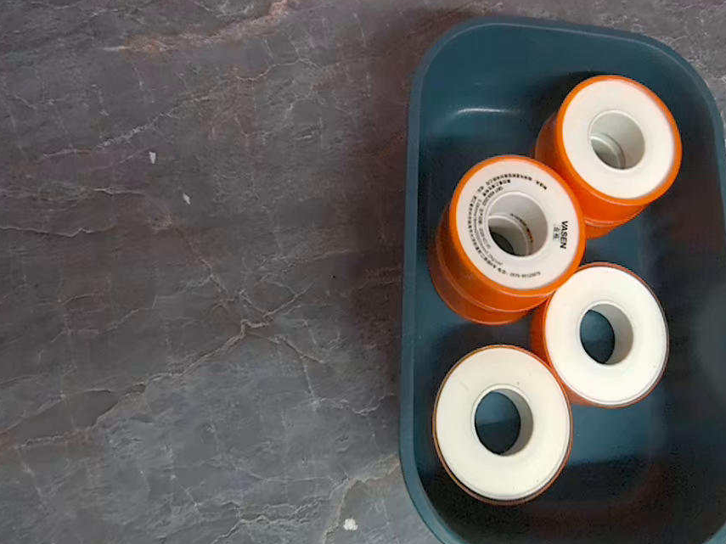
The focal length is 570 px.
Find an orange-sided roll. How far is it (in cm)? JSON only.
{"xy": [610, 141], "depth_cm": 31.8}
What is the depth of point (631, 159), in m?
0.313
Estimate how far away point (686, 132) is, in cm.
31.5
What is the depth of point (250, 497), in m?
0.283
